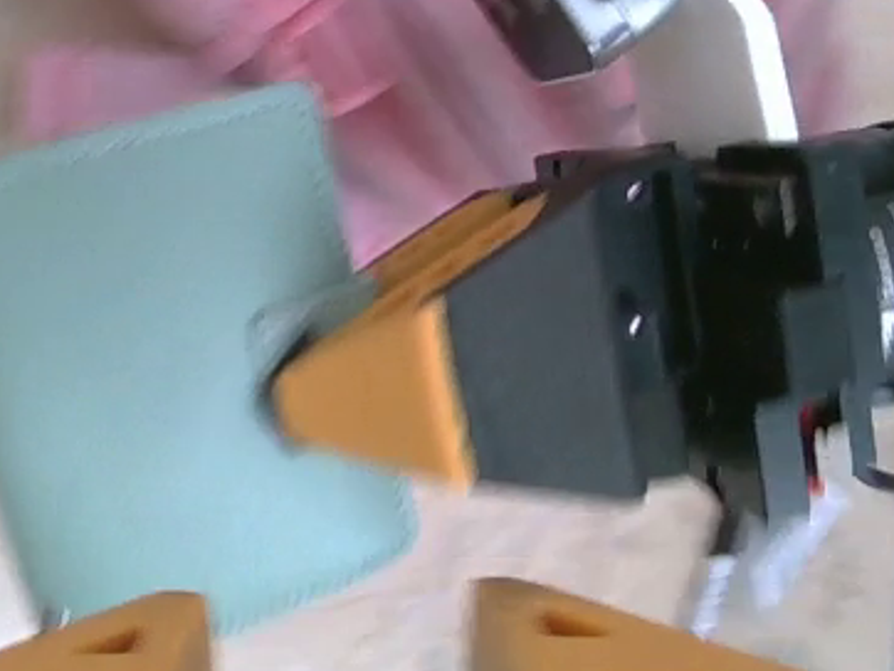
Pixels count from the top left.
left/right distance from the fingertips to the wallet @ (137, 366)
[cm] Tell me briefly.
It comes to 3.6 centimetres left.
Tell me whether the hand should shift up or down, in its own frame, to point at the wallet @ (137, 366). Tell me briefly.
You'd move down.
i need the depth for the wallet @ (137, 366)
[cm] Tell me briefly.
Looks like 18.1 centimetres.
